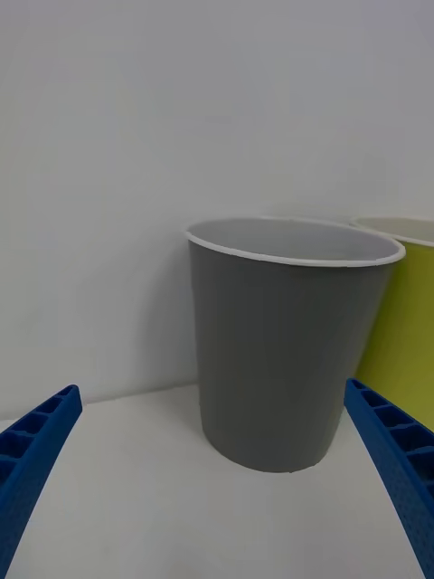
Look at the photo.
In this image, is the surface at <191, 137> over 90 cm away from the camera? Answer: No.
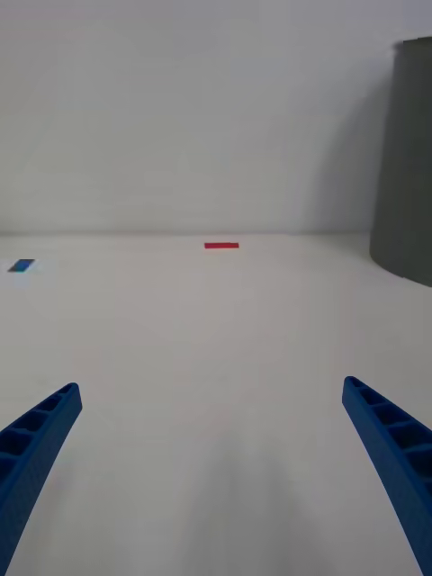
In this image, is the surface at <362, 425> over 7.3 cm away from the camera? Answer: Yes.
